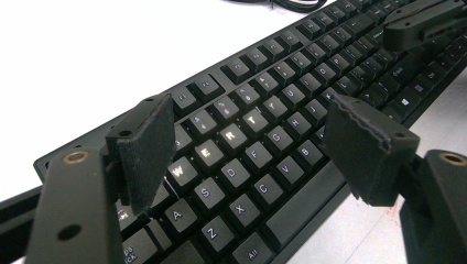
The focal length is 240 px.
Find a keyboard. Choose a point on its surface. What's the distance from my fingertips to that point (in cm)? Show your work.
Where the fingertips would meet: at (244, 121), depth ≈ 10.8 cm
Keyboard: at (253, 188), depth ≈ 13.8 cm
Forward = object depth - fingertip depth = 13.8 - 10.8 = 3.0 cm
Right of the fingertips ≈ 0.7 cm
Down from the fingertips ≈ 3.7 cm
Distance = √(forward² + right² + down²) = √(3.0² + 0.7² + 3.7²) = 4.8 cm
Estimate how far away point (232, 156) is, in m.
0.148
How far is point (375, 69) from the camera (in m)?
0.196
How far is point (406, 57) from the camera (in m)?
0.210
